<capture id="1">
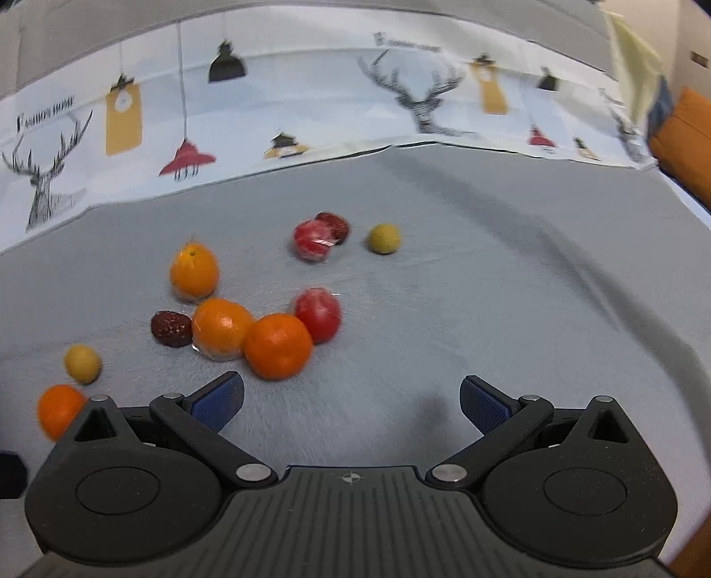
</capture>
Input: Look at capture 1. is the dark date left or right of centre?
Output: left
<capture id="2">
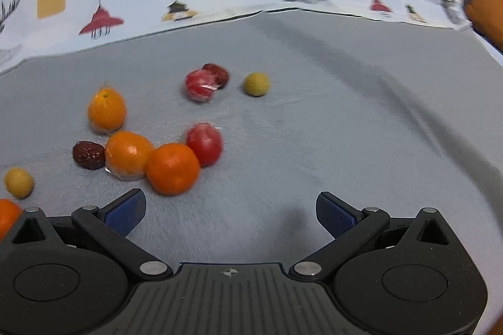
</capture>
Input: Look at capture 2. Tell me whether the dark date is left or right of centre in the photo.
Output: left
